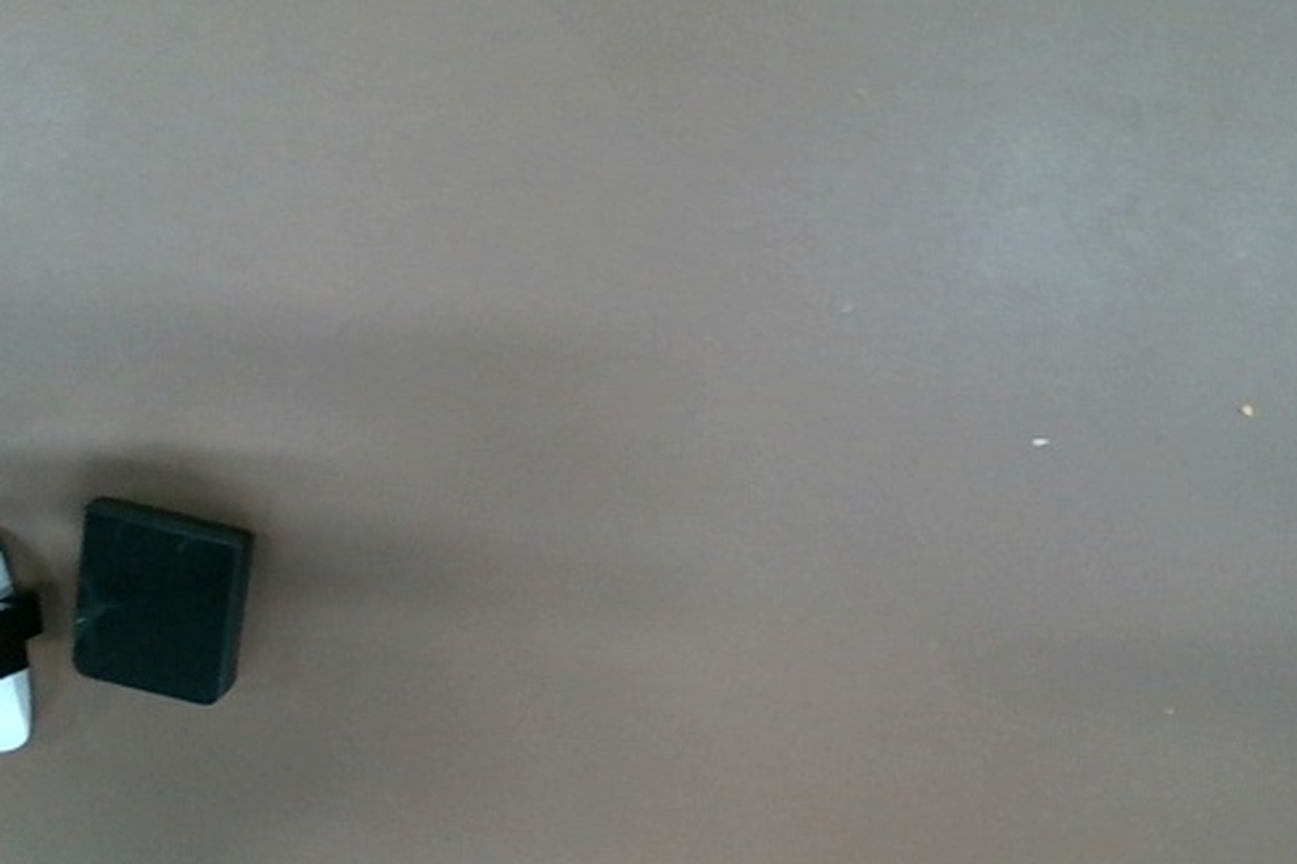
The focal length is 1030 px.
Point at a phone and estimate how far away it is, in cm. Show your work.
Position in the image: (167, 601)
Edge pixels: (79, 590), (243, 614)
Span in the image = √((243 - 79)² + (614 - 590)²) = 166 px
True span ≈ 7.4 cm
Distance from the camera = focal length · true span / span in the image = 1030 · 7.4 / 166 = 45.9 cm
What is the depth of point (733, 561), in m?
0.447
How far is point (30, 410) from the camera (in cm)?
45.2
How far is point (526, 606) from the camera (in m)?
0.459
